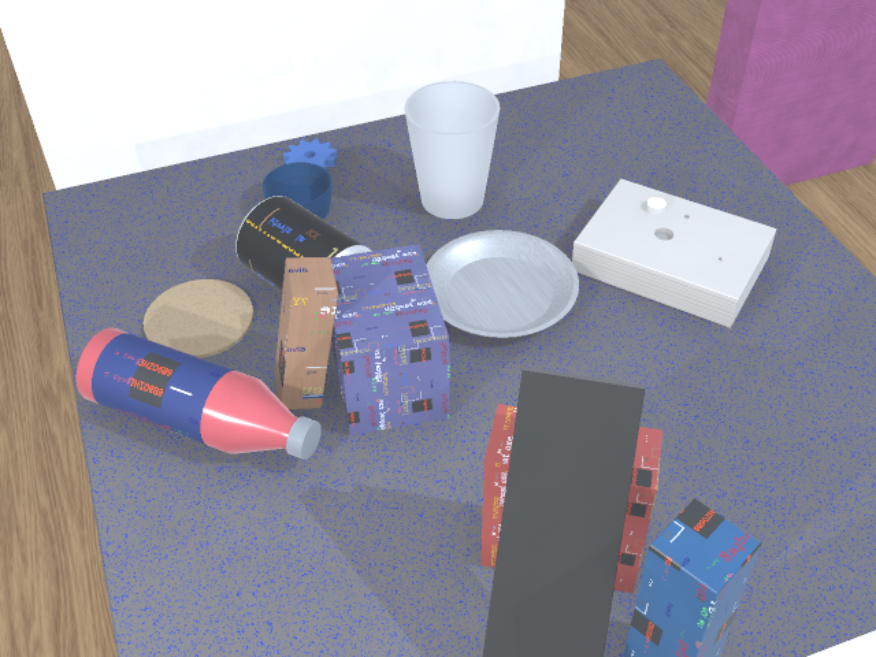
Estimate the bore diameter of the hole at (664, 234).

Approx. 0.017 m

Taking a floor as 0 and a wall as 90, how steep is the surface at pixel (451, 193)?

Approx. 83°

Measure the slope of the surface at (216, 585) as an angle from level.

Approx. 0°

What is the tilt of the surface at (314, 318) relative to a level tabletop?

Approx. 90°

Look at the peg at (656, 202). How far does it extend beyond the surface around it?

Approx. 0.007 m

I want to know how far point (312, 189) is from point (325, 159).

Approx. 0.049 m

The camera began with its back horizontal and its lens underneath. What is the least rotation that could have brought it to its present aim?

Approx. 45°

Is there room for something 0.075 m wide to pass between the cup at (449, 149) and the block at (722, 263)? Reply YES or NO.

YES

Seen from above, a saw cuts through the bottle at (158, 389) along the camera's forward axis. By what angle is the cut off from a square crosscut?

Approx. 25°

